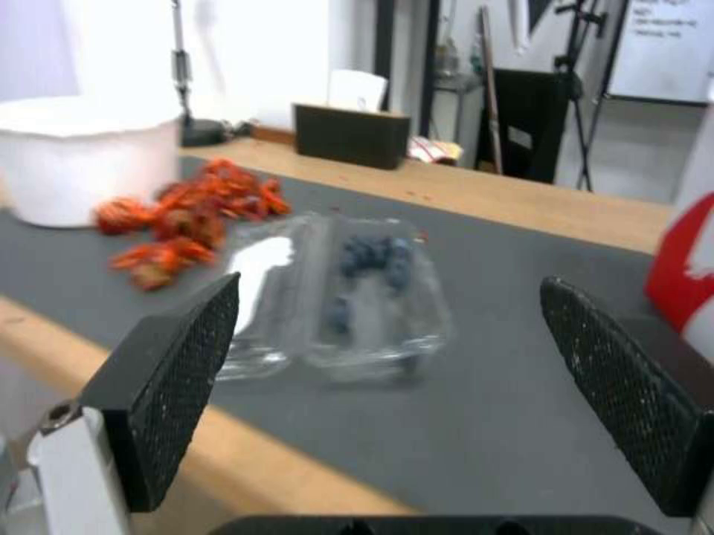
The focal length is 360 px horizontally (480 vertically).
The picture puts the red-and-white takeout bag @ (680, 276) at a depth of 0.31 metres.
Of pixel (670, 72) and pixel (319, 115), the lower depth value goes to pixel (319, 115).
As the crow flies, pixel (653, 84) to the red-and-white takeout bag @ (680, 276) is 2.15 metres.
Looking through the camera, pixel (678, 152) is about 2.12 metres away.
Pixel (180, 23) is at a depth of 0.82 metres.
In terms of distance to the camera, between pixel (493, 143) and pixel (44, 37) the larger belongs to pixel (493, 143).
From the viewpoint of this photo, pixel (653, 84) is 1.88 metres away.
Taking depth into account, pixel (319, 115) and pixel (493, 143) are 1.96 metres apart.
